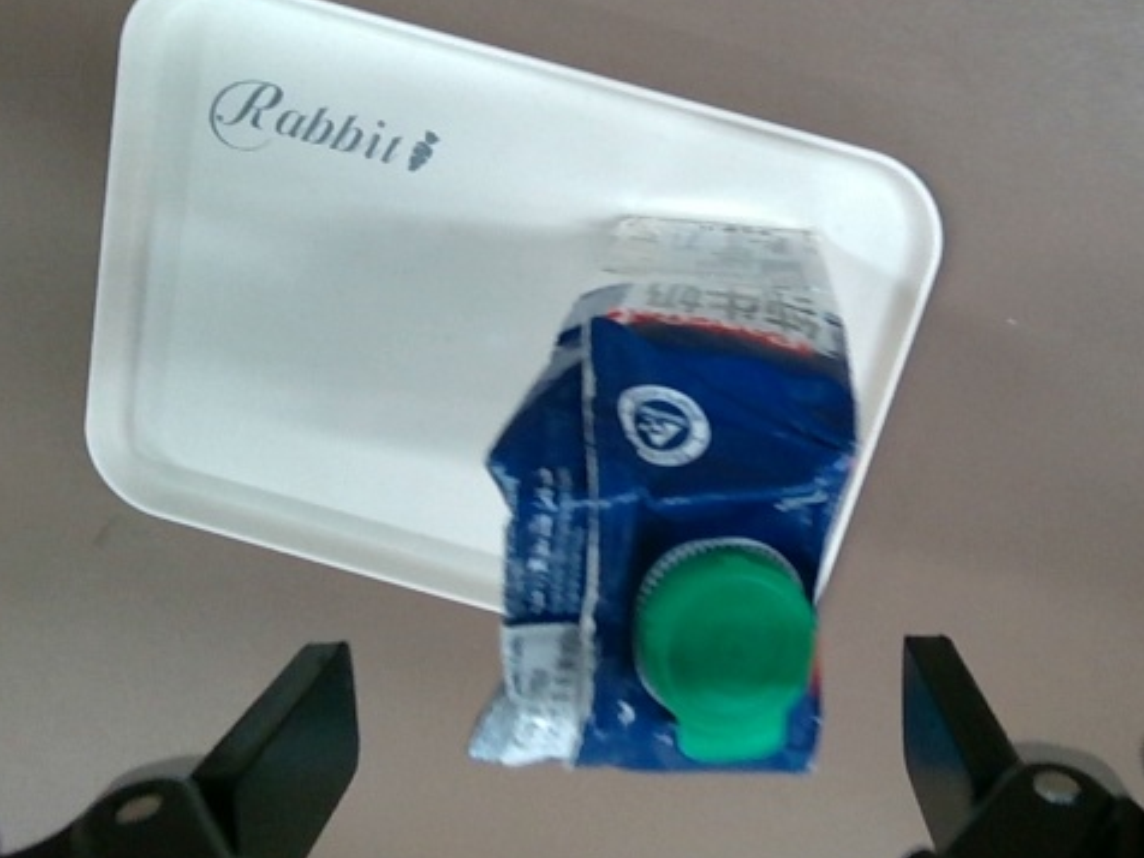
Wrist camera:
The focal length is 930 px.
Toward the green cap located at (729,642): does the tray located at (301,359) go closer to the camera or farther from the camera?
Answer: closer
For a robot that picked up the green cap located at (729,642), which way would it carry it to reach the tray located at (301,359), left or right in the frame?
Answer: left
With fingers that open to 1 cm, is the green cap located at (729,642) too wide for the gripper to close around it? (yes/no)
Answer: yes
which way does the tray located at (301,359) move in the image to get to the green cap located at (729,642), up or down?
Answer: down
